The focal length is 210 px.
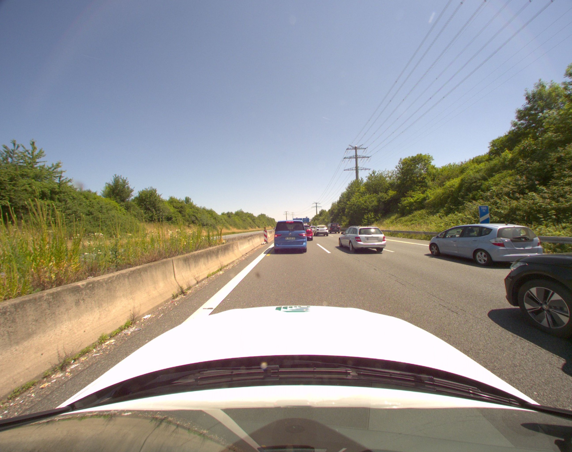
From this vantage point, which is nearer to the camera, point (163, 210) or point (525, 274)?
point (525, 274)

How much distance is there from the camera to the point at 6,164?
75.0ft

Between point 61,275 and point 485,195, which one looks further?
point 485,195

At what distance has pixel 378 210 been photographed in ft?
157

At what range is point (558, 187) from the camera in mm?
13304

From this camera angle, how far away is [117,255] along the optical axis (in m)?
4.07

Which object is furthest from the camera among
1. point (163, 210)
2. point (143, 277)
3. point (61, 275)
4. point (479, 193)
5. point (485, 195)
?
point (163, 210)

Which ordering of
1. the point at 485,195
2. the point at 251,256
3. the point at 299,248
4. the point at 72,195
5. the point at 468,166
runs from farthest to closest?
the point at 468,166 → the point at 72,195 → the point at 485,195 → the point at 299,248 → the point at 251,256

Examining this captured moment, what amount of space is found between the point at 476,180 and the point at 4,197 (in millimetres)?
46719

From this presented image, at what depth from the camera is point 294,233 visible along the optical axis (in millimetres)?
11728

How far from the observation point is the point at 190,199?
7862 cm

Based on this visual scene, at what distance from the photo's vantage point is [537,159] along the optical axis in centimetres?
1721

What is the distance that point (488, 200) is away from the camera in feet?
60.1

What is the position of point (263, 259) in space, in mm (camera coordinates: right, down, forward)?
(-1217, 1574, 9923)

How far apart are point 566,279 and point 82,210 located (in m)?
37.9

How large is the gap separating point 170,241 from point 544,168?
1009 inches

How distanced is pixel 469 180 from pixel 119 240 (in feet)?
96.1

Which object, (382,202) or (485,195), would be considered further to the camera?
(382,202)

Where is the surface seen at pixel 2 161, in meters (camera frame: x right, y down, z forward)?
(-29.42, -6.39, 21.89)

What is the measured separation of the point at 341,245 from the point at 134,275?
40.9ft

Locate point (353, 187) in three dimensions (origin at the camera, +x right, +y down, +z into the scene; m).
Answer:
(20.09, -11.47, 67.38)

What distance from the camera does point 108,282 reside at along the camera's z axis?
10.5 feet

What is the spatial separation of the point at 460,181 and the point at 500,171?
3390 mm
